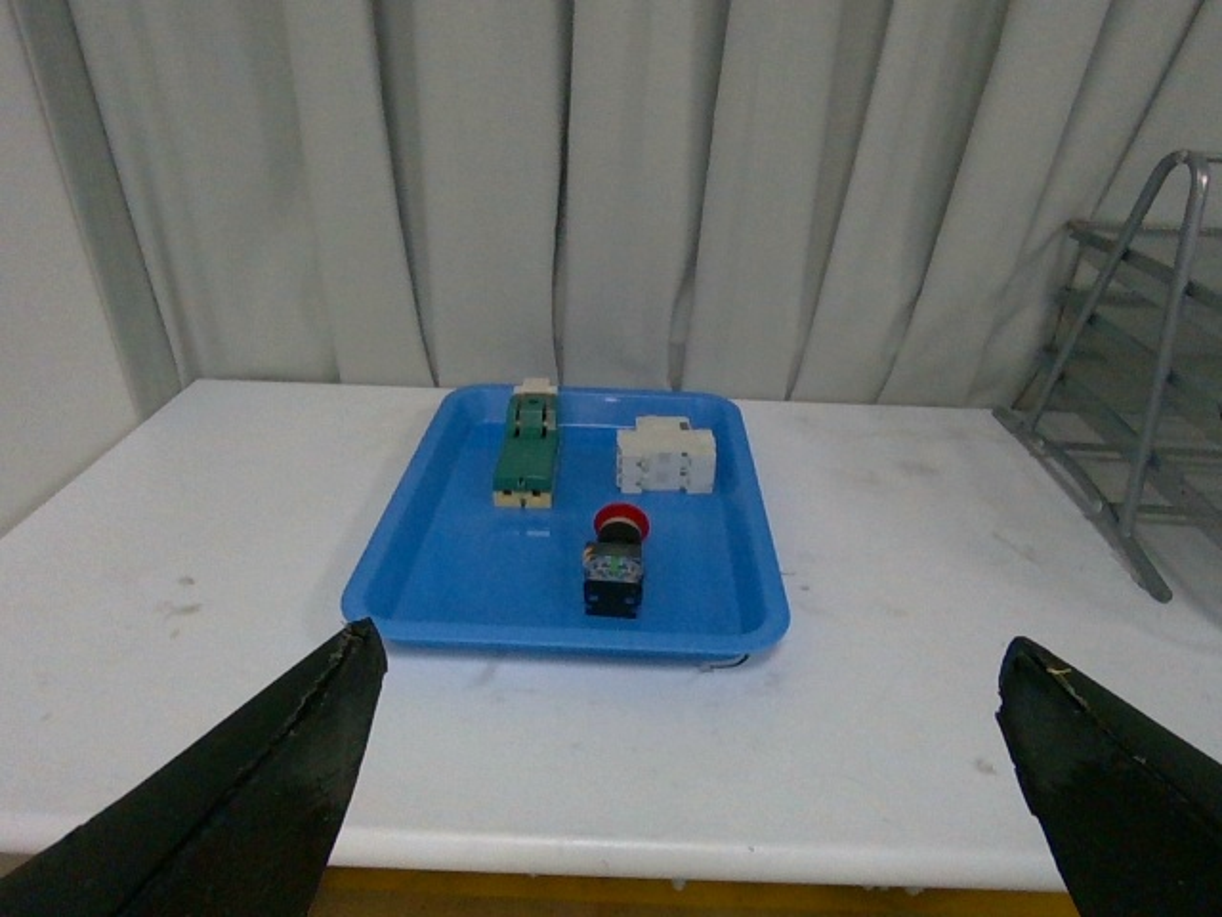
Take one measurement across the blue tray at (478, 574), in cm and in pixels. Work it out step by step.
Real span ≈ 26.3 cm
Edges: (386, 510), (771, 533)
Apparent span = √((771 − 386)² + (533 − 510)²) = 386 px
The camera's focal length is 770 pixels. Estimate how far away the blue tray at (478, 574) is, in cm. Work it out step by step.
Depth = focal length × real span ÷ apparent span = 770 × 26.3 ÷ 386 = 52.5 cm
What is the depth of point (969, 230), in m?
0.629
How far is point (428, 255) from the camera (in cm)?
67.1
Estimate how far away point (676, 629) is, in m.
0.478
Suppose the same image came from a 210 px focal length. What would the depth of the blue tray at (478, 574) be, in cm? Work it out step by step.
Depth = focal length × real span ÷ apparent span = 210 × 26.3 ÷ 386 = 14.3 cm
